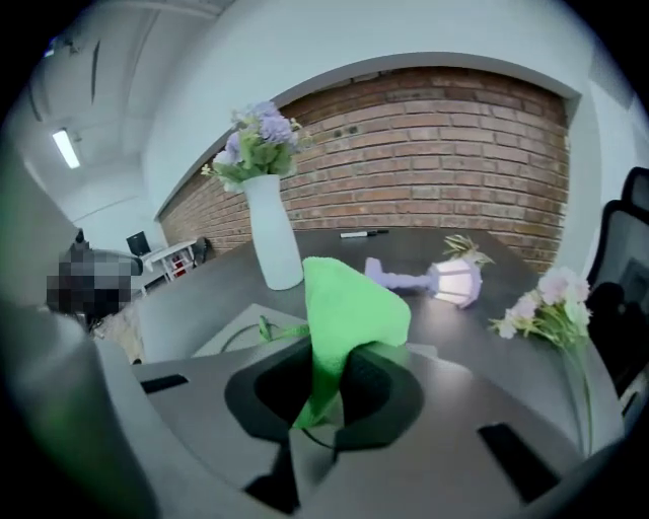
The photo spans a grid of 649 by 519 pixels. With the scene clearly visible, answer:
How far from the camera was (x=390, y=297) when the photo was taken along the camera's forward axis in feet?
0.346

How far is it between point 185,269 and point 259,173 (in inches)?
87.20

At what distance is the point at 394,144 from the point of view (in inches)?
19.37

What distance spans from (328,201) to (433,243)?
50.5cm

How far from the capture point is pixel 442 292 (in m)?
0.189

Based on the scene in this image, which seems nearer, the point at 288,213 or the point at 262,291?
the point at 262,291

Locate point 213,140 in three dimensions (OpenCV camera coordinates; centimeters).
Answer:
(-72.4, -76.6, 67.9)

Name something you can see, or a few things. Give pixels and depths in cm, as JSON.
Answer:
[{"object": "cloth", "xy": [349, 303], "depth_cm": 9.8}]

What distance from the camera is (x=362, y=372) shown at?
71mm

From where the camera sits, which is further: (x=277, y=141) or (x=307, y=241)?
(x=307, y=241)

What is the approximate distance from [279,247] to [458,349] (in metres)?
0.331

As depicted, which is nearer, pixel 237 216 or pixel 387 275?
pixel 387 275

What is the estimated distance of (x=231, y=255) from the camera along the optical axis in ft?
2.095

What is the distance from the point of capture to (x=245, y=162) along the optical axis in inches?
7.53

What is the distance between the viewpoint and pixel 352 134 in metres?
0.537

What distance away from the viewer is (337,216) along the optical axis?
73.6cm

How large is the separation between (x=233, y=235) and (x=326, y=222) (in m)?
0.888

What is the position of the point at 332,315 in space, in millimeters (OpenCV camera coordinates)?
(3, 34, 93)
